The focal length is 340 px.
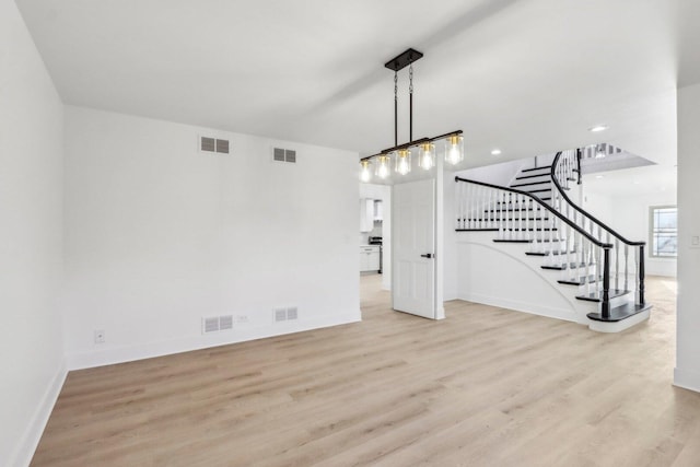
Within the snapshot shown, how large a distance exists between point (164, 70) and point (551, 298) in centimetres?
566

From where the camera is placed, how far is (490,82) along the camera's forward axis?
2.78 meters

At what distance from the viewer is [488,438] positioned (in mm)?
2176

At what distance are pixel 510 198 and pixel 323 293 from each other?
150 inches

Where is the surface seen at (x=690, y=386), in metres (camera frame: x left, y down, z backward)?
(-2.83, 1.27, -2.85)

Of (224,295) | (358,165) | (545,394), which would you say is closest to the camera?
(545,394)

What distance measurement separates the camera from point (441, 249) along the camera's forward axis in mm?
5207

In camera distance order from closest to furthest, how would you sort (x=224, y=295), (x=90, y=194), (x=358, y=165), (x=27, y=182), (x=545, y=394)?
(x=27, y=182) < (x=545, y=394) < (x=90, y=194) < (x=224, y=295) < (x=358, y=165)

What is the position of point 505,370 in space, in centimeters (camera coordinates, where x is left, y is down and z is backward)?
(-147, 129, -324)

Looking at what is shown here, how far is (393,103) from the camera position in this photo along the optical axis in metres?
3.22

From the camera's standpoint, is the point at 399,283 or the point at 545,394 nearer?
the point at 545,394

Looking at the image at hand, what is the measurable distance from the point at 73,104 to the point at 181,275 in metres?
1.92

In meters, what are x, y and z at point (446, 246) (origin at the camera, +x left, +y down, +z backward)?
(-1.82, 0.25, -6.46)

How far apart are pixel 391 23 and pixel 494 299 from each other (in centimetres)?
517

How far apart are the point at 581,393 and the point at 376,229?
8.61 metres

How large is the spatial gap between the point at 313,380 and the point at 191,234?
209cm

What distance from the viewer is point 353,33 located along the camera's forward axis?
2100mm

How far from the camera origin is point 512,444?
2.11 meters

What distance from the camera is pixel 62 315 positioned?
3.21 metres

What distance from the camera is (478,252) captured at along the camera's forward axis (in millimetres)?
6336

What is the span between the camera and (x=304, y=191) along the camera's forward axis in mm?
4633

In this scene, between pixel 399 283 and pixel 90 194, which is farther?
pixel 399 283

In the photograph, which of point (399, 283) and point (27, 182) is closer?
point (27, 182)
